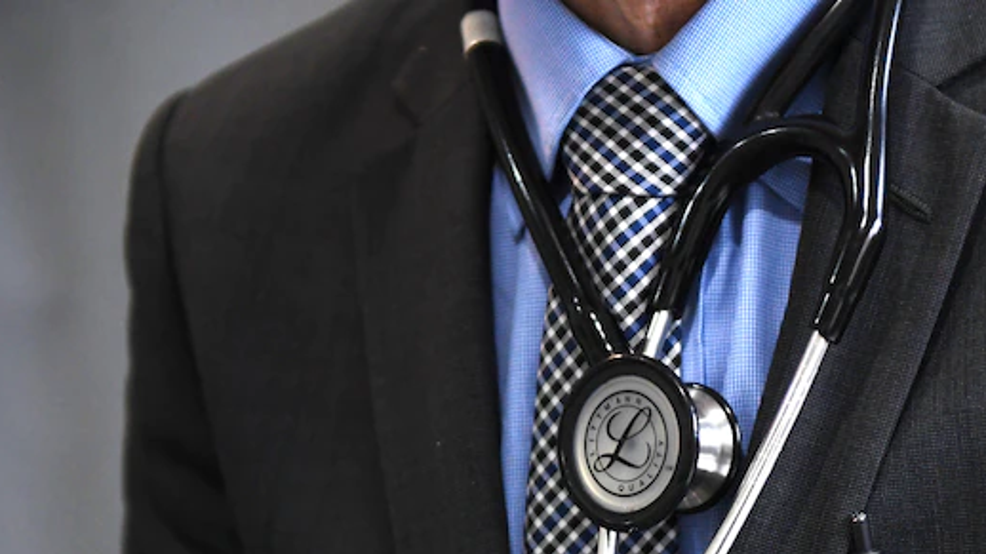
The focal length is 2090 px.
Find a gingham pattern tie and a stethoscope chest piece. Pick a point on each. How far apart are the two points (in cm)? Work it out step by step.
Gingham pattern tie: at (558, 545), depth ≈ 59.0 cm
Stethoscope chest piece: at (644, 444), depth ≈ 54.2 cm
Gap in the image plane ≈ 3.8 cm
Depth gap = 59.0 − 54.2 = 4.8 cm
Total distance = √(gap in the image plane² + depth gap²) = √(3.8² + 4.8²) = 6.1 cm
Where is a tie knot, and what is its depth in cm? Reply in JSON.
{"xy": [632, 138], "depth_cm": 58.6}
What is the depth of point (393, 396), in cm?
61.0
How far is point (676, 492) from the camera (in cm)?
53.4
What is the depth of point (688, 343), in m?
0.579
